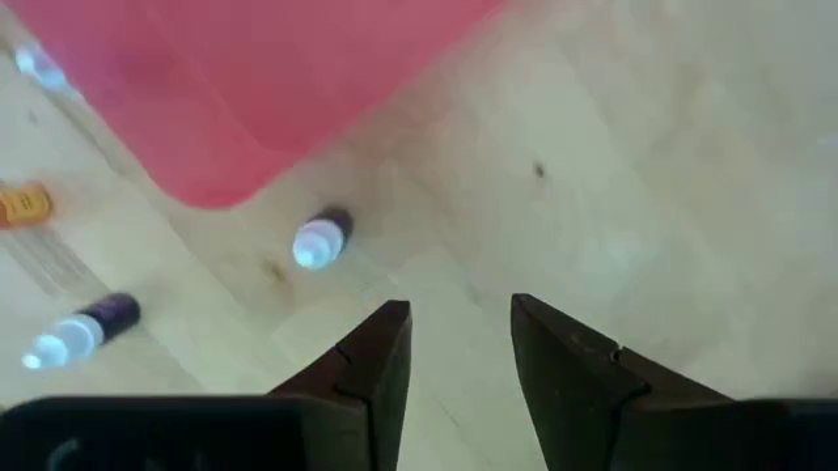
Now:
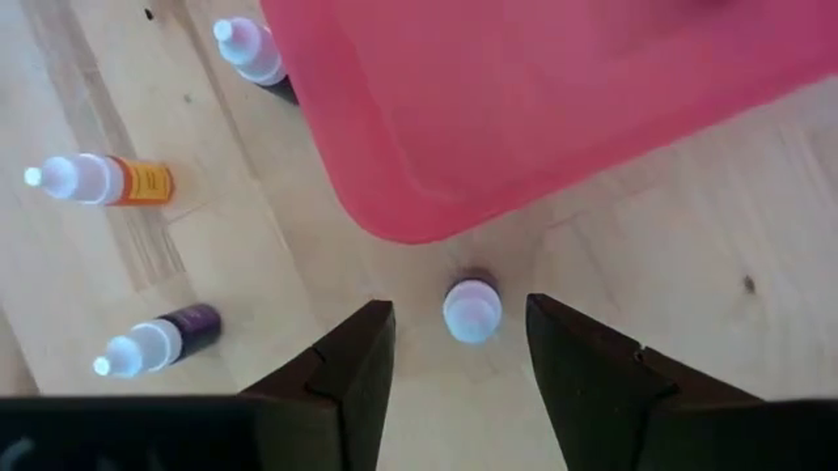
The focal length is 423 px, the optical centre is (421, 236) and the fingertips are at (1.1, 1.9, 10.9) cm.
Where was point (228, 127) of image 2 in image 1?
[84, 138]
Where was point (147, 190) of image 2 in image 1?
[23, 210]
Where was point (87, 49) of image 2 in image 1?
out of view
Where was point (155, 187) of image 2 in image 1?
[32, 206]
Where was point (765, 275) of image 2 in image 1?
[549, 161]
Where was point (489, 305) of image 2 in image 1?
[324, 237]
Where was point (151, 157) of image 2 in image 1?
[17, 180]
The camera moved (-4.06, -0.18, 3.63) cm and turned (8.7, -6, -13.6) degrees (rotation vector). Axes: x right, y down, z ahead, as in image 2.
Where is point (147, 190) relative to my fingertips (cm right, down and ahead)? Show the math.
Match in image 1: (23, 210)
Lens distortion: small, but the point shifts too little to triangulate reliably
Depth ≈ 16.2 cm
Right of the camera = (x - centre x) * depth / focal length = (147 - 421) * 16.2 / 423 = -10.5 cm
Down from the camera = (y - centre y) * depth / focal length = (190 - 236) * 16.2 / 423 = -1.8 cm
From the fingertips = (right, down, depth) - fingertips = (-10.5, -1.8, 16.2) - (1.1, 1.9, 10.9) = (-11.6, -3.7, 5.3) cm
If I closed now, would that point be between the fingertips? no
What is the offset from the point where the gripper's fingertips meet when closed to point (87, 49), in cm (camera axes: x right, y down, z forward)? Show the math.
Match in image 1: out of view, so can't triangulate
Depth ≈ 17.7 cm
Right of the camera ≈ -14.2 cm
Down from the camera ≈ -8.0 cm
From the fingertips = (right, down, depth) - fingertips = (-14.2, -8.0, 17.7) - (1.1, 1.9, 10.9) = (-15.3, -9.9, 6.8) cm
If I closed now, would that point be between the fingertips? no
